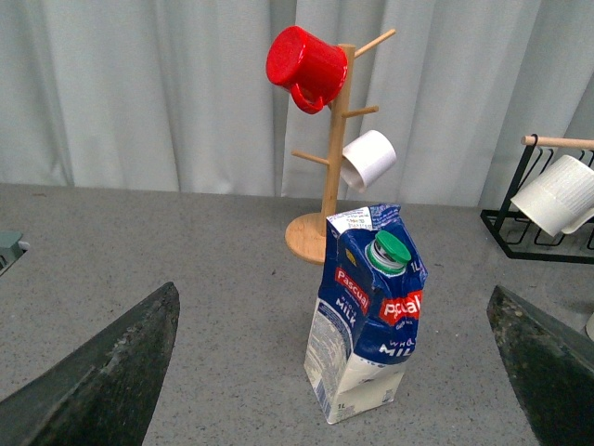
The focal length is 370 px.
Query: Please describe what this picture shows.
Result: A carton with a green cap stands on a grey surface in front of a wooden stand holding a red mug and a white mug, with a black rack holding another white item to the right.
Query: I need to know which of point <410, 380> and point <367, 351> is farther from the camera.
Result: point <410, 380>
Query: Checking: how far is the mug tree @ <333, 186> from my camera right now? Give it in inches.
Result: 21.0 inches
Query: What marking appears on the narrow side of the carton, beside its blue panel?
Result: Red and white lettering
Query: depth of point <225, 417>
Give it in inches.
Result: 13.7 inches
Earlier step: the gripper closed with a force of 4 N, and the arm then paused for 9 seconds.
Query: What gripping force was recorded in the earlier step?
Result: 4 N
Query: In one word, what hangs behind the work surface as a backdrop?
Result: Curtain
